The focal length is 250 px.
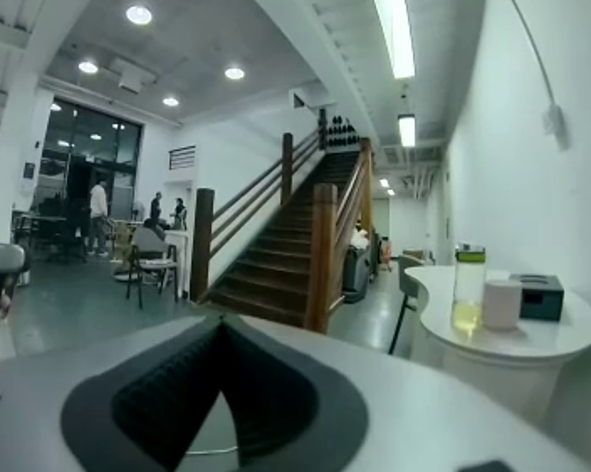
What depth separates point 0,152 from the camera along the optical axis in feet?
4.232

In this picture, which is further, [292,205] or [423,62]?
[292,205]

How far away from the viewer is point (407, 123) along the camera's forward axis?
2.948m

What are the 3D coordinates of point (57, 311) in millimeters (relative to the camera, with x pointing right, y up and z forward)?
(-2211, -858, 1770)

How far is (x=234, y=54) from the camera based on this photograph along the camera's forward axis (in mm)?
4968

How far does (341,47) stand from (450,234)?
2.983 meters

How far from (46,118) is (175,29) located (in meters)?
4.488

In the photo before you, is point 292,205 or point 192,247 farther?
point 292,205

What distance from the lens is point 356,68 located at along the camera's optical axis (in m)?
2.349

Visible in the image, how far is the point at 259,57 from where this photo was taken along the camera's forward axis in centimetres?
517.3

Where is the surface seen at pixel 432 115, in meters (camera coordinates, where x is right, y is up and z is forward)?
(2.053, 1.631, 3.386)

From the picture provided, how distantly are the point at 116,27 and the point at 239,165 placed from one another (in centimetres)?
455.8

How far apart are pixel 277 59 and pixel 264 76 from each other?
2.894 feet

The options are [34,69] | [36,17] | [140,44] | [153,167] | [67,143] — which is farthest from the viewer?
[153,167]

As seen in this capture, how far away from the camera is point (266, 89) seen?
6.740 m

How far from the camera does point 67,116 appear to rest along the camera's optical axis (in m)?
4.828

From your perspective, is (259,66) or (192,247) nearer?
(192,247)

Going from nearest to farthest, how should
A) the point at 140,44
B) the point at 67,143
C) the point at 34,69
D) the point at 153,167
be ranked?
1. the point at 34,69
2. the point at 140,44
3. the point at 67,143
4. the point at 153,167

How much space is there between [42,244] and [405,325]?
20.673 ft

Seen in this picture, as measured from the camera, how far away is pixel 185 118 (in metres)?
7.458

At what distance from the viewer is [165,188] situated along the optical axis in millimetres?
7231

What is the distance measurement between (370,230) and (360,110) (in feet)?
5.592

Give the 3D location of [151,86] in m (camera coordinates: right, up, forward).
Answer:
(-4.134, 4.480, 5.903)
